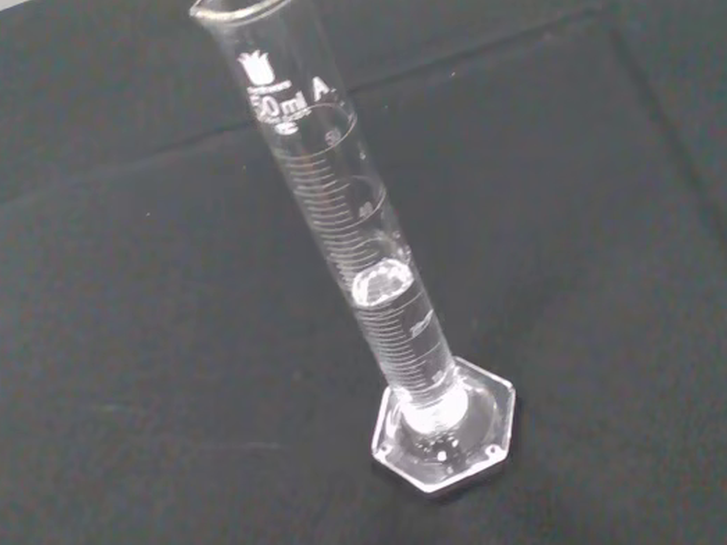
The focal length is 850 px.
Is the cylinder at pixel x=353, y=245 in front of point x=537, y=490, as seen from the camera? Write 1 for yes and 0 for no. 1
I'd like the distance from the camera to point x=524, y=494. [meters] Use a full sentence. Point x=524, y=494 appears at a camera distance of 0.315 m.
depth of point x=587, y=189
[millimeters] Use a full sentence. The distance between the lens and point x=587, y=189 is 415 mm.
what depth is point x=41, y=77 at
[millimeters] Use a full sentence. Point x=41, y=77 lies at roughly 713 mm from the camera.
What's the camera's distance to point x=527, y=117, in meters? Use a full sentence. The range from the camera to point x=527, y=117 is 0.470 m.
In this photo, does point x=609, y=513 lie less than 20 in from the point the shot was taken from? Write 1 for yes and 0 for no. 1
